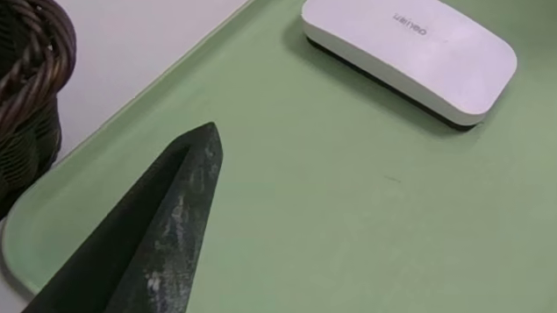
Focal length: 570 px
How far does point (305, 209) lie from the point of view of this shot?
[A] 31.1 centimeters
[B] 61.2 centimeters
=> A
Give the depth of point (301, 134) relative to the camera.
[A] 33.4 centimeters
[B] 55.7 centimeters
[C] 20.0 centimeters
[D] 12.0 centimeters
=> A
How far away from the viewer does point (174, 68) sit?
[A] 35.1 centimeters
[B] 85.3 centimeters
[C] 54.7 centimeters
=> A
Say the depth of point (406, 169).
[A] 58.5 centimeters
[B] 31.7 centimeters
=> B
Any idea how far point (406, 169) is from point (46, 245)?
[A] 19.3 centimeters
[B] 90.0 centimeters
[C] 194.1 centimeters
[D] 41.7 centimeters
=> A
